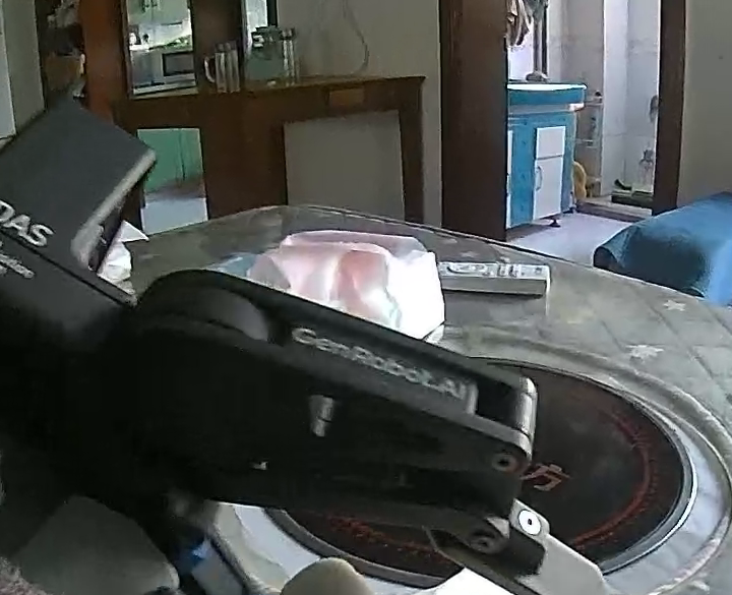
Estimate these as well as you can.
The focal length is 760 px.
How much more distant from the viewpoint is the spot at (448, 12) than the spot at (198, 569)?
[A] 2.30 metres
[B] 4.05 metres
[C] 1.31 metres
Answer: A
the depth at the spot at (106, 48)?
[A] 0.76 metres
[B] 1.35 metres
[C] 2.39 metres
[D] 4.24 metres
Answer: D
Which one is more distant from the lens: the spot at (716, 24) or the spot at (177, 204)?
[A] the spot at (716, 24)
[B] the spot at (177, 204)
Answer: B
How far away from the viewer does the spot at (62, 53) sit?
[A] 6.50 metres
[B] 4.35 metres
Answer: B
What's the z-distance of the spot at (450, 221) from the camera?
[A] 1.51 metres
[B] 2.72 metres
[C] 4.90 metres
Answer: B
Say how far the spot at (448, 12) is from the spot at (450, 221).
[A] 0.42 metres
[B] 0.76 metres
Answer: B
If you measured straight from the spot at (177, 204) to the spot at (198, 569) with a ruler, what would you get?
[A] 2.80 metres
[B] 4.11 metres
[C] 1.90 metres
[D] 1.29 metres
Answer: B
